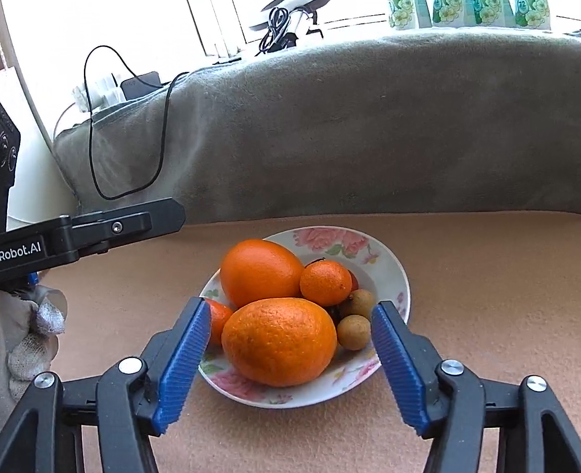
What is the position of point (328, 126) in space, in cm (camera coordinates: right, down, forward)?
(3.4, -9.7, 26.5)

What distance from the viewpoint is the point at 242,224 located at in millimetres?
376

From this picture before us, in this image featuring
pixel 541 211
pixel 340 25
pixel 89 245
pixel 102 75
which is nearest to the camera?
pixel 89 245

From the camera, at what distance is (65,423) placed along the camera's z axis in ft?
0.184

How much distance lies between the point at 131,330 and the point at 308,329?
0.226 metres

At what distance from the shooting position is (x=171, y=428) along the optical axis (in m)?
0.198

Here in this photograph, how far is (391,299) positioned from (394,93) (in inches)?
6.47

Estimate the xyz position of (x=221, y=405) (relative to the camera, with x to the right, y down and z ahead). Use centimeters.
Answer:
(-5.2, 13.0, 21.0)

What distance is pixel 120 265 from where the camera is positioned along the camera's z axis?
403 millimetres

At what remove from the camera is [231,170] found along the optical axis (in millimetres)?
316

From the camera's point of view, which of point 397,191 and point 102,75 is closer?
point 397,191

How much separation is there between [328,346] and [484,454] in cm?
12.7

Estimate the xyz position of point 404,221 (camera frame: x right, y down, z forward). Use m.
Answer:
(0.116, -0.015, 0.303)

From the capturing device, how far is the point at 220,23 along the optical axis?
89.4cm

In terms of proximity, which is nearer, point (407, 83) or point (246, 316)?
point (246, 316)

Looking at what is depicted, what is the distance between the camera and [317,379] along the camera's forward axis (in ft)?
0.633

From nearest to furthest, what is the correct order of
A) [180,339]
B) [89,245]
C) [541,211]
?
[180,339] < [89,245] < [541,211]

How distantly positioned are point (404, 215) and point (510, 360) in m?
0.181

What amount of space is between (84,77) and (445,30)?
467mm

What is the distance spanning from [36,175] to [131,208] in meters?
0.506

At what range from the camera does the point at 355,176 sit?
29.4 cm

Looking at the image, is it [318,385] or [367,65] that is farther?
[367,65]

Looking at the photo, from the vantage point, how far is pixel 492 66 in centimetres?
18.2
